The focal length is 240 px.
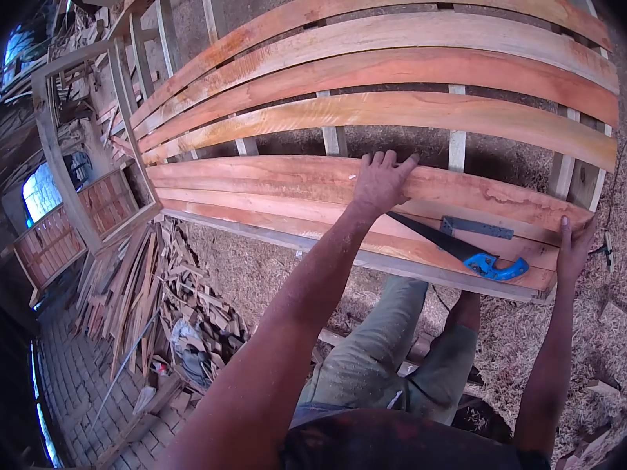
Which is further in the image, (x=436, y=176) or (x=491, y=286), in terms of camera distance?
(x=491, y=286)

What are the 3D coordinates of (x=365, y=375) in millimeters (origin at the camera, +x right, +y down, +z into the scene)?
(113, 305, 451)

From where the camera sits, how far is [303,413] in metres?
0.424

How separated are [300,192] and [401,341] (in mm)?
490

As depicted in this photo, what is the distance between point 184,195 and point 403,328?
1.079 m

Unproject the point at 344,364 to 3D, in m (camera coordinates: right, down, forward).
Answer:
(0.068, 0.284, 0.470)

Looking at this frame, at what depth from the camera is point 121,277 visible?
6.054 feet

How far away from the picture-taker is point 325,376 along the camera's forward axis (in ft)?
1.522

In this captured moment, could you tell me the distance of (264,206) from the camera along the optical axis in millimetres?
802

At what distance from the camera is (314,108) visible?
494 mm

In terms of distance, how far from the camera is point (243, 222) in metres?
0.915

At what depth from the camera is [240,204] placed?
863mm

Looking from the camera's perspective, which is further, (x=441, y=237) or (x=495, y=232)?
(x=441, y=237)

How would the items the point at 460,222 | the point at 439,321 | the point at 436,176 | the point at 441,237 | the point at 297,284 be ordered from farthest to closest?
the point at 439,321 > the point at 441,237 > the point at 460,222 > the point at 436,176 > the point at 297,284

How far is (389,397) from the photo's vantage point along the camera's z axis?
17.30 inches

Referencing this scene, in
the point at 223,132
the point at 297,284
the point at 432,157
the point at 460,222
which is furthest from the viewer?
the point at 432,157

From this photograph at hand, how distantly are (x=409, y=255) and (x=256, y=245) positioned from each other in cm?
99.3

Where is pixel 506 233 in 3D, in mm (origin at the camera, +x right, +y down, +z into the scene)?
(451, -6, 429)

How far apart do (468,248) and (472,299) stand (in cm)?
29.8

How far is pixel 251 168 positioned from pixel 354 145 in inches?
16.66

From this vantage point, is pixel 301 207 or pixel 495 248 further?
pixel 301 207

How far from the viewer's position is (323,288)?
0.325 m

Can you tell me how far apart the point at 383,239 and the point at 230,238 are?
1.107 m
